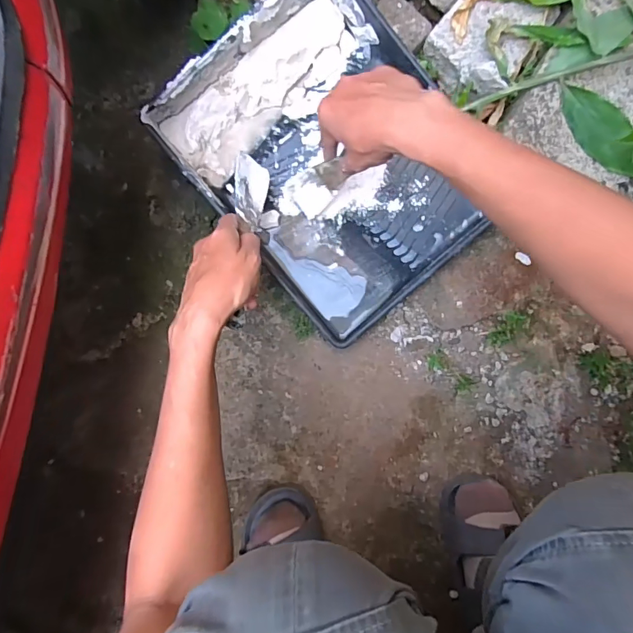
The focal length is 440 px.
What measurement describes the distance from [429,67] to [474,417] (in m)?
0.453

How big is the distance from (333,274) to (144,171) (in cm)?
27.6

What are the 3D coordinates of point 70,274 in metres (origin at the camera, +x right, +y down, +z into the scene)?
(-0.294, -0.051, 0.531)

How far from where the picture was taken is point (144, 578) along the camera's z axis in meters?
0.309

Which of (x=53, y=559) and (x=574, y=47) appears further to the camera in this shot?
(x=53, y=559)

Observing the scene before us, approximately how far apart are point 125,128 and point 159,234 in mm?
149

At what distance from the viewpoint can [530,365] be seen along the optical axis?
21.95 inches

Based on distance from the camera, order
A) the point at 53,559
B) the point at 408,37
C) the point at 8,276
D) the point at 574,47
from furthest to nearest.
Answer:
the point at 53,559 > the point at 408,37 > the point at 574,47 > the point at 8,276

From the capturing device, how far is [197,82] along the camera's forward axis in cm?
49.3

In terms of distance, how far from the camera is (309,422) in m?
0.561

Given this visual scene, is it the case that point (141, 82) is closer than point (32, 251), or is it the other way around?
point (32, 251)

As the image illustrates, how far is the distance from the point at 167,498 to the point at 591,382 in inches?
20.23

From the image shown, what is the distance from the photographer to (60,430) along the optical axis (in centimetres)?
55.8

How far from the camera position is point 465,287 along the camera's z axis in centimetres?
54.0

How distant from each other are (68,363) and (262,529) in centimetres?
31.0

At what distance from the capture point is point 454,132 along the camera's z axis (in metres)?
0.284

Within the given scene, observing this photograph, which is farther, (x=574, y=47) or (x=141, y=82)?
(x=141, y=82)

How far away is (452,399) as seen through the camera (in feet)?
1.836

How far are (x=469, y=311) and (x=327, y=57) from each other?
14.27 inches

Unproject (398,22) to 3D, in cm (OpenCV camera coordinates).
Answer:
(10.3, -36.5, 53.2)

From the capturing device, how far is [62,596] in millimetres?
608

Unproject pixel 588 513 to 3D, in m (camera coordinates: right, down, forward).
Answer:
(0.146, 0.105, 0.235)

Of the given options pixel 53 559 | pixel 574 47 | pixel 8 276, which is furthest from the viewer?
pixel 53 559
